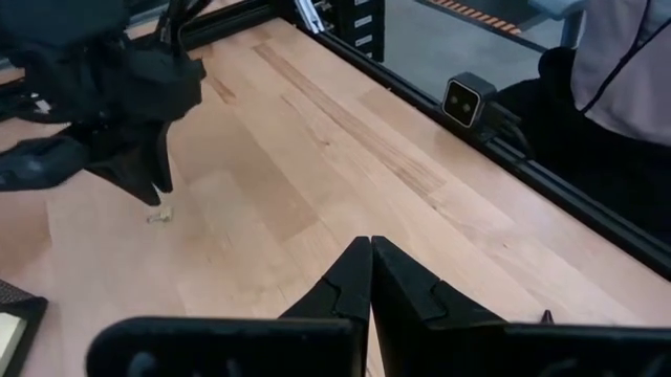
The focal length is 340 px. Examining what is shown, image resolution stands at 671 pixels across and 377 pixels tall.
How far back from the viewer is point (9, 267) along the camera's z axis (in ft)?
1.067

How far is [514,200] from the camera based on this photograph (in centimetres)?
32.4

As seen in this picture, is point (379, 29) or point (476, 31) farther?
point (476, 31)

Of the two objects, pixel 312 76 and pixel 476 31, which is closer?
pixel 312 76

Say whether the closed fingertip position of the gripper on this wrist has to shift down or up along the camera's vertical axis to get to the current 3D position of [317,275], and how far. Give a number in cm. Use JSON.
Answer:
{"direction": "down", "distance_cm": 5.3}

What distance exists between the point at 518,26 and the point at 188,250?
2.476 m

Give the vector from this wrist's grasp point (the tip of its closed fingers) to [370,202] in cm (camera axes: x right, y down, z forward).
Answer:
(2.2, -0.9, 22.8)

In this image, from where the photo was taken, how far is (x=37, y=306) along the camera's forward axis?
29.2 centimetres

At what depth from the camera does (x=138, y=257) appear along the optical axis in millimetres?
321

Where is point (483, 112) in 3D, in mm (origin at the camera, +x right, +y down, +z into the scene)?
(153, -84, 355)

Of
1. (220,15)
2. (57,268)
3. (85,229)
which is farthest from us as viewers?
(220,15)

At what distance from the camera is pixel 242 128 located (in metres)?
0.429

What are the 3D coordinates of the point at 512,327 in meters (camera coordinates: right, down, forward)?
(0.018, 0.014, 0.034)

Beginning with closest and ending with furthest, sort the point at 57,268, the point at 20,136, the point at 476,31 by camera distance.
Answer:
the point at 57,268 < the point at 20,136 < the point at 476,31

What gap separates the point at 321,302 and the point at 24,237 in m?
0.430

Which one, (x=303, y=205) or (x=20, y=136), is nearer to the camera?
(x=303, y=205)

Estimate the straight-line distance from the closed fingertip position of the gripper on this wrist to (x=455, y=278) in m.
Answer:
0.199

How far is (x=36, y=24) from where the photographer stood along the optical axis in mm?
172

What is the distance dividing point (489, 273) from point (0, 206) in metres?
0.515

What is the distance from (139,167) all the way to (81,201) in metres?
0.163

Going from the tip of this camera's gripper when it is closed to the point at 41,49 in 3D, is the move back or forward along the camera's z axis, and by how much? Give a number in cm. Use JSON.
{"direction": "forward", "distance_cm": 7.2}

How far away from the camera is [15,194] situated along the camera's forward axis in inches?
15.28

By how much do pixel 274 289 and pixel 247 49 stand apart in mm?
426

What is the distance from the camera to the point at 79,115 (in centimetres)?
21.8

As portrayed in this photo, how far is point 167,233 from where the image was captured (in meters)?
0.336

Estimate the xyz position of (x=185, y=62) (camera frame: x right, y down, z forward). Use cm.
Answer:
(-11.4, -9.7, 25.1)

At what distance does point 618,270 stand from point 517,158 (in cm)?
13.2
